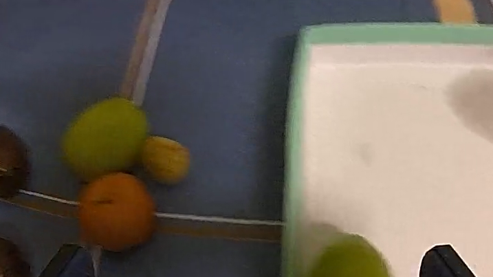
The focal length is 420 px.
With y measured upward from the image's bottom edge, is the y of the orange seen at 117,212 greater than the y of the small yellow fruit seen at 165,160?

No.

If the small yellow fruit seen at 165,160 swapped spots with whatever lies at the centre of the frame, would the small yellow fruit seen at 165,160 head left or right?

Right.

